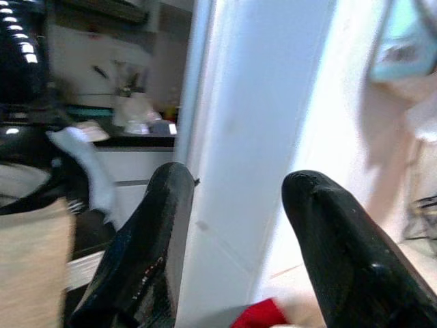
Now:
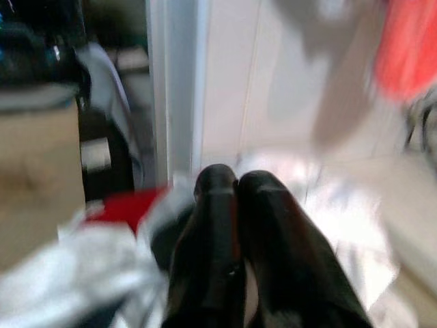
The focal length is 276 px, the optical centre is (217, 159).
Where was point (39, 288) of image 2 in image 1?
out of view
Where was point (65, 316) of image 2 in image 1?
out of view
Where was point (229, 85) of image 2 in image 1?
hidden
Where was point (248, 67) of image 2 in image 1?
hidden
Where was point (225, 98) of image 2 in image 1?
hidden
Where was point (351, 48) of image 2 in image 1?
[395, 156]
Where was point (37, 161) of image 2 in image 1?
out of view
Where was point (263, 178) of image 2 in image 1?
on the gripper
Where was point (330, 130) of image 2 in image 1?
hidden
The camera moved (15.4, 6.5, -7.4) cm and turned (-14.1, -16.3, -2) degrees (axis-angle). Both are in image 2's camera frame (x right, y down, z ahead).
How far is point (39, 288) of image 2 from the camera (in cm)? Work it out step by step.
Same point in image 1: out of view, so can't triangulate
Depth ~ 20.9 cm
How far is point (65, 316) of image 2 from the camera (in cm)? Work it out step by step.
Same point in image 1: out of view, so can't triangulate
Depth ~ 17.1 cm
